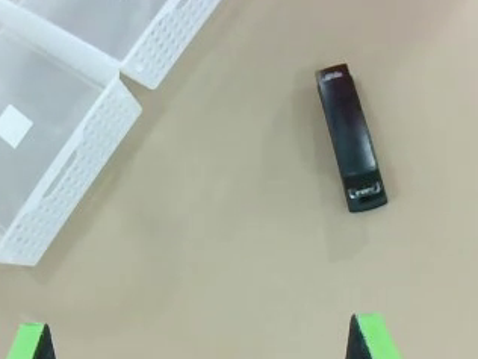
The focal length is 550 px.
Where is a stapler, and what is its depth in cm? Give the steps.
Location: (351, 137)
Opposite edges: (332, 67), (369, 210)
Span in the image = sqrt((369 - 332)**2 + (210 - 67)**2) = 148 px
True span ~ 11.9 cm
Depth = focal length * true span / span in the image = 550 * 11.9 / 148 = 44.2 cm
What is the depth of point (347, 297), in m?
0.416
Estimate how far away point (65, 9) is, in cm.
62.7
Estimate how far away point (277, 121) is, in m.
0.485
